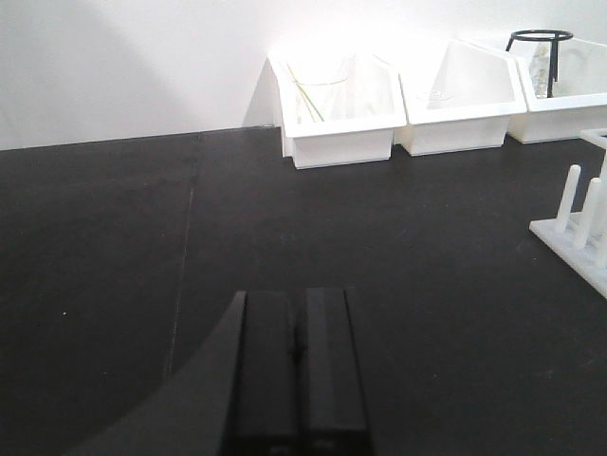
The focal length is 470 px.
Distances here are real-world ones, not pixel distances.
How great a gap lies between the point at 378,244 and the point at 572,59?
1.671ft

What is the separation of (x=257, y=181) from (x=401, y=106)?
20.9cm

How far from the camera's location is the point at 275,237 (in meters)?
0.48

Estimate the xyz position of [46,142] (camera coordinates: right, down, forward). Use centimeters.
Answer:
(-41.0, -10.8, 78.4)

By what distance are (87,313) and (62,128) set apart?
0.49 metres

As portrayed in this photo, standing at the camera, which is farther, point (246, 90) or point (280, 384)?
point (246, 90)

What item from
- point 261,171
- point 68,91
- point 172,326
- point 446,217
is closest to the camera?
point 172,326

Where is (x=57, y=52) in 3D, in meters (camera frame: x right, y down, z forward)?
(-0.362, -0.238, 0.722)

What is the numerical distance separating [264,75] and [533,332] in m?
0.58

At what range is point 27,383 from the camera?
1.077 feet

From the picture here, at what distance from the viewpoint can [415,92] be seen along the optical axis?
807 mm

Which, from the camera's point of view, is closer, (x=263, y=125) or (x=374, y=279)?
(x=374, y=279)

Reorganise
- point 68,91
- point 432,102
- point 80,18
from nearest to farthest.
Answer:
point 80,18 → point 68,91 → point 432,102

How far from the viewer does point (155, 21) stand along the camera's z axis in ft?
2.36

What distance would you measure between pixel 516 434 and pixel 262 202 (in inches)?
13.95

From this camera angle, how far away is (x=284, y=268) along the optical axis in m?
0.43

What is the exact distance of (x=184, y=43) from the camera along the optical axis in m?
0.74

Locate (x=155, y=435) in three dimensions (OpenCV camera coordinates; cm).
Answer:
(-1.9, 3.1, 6.3)

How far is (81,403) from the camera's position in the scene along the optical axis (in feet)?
1.02

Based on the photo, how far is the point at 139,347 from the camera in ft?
1.16

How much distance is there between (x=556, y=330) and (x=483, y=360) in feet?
0.22

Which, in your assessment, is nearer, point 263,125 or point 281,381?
point 281,381

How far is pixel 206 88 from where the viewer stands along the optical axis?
0.78 meters
